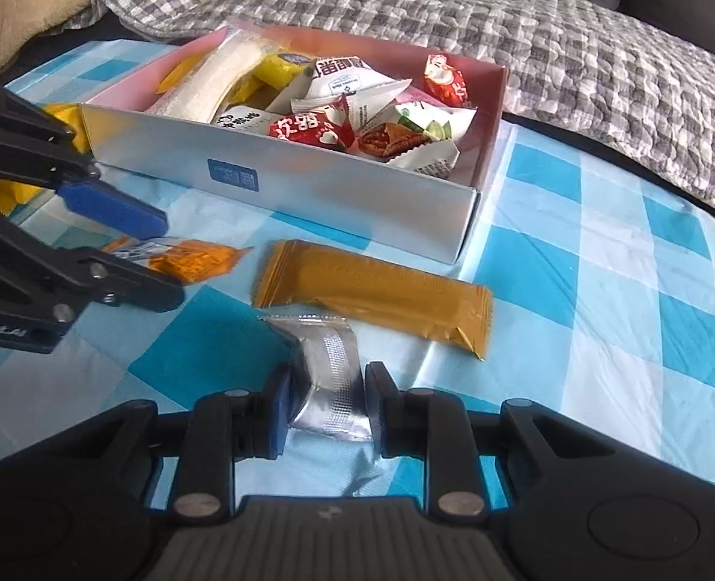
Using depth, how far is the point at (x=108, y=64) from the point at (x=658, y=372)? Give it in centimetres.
56.0
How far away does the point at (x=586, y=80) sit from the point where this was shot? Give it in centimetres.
31.2
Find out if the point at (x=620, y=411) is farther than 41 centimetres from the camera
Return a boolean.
False
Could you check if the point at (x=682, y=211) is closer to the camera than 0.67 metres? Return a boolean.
True
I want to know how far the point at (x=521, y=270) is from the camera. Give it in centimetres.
22.0
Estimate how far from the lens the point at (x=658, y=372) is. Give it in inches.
7.2
